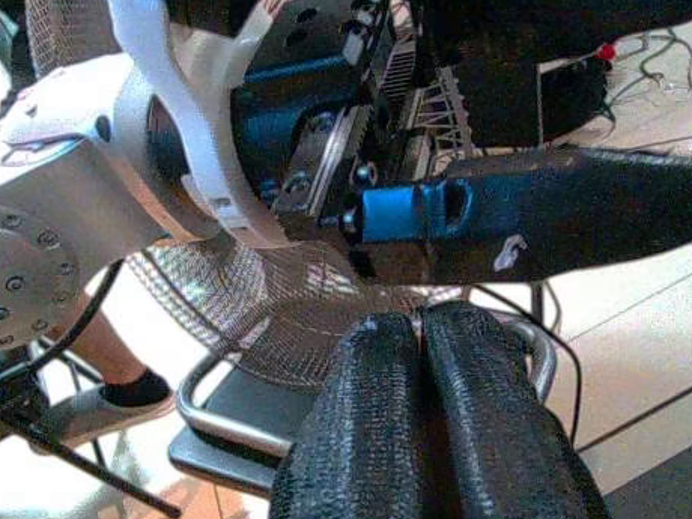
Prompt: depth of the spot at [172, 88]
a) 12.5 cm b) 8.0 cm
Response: a) 12.5 cm

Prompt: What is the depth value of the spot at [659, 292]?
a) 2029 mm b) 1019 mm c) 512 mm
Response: b) 1019 mm

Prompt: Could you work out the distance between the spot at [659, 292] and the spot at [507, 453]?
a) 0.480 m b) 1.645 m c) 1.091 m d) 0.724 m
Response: c) 1.091 m

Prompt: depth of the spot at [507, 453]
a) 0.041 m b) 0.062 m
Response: b) 0.062 m

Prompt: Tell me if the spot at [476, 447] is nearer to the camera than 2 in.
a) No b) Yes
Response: a) No

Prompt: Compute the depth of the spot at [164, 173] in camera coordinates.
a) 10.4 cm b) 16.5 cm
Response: b) 16.5 cm

